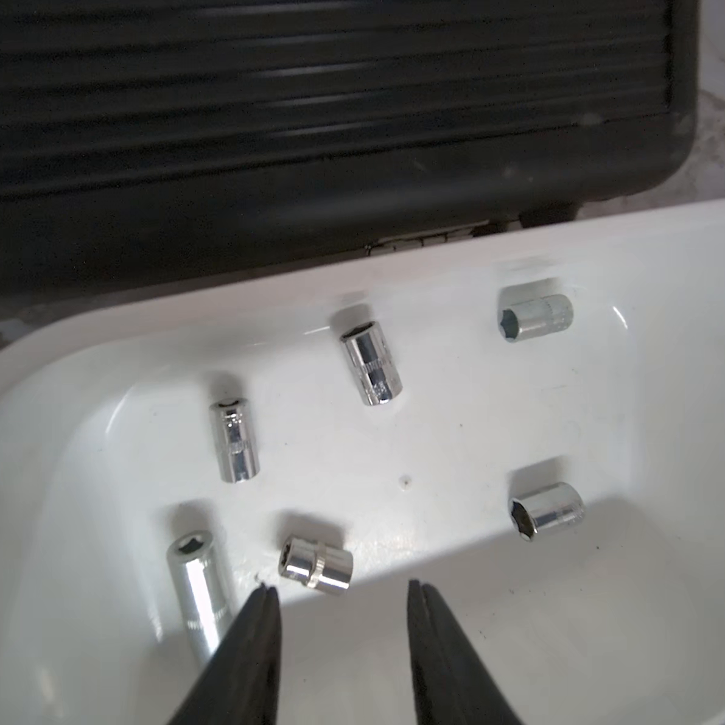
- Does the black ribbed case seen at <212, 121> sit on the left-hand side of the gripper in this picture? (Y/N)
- Y.
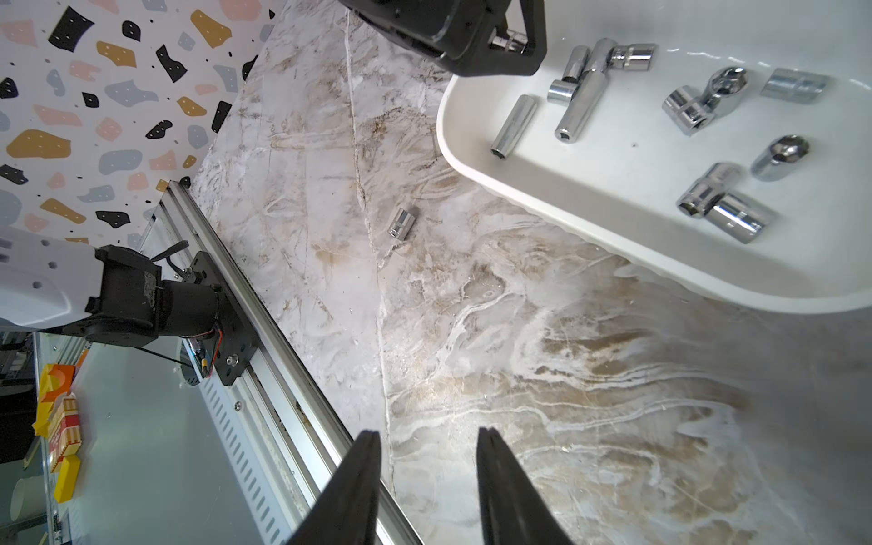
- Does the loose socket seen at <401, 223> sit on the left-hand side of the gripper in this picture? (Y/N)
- Y.
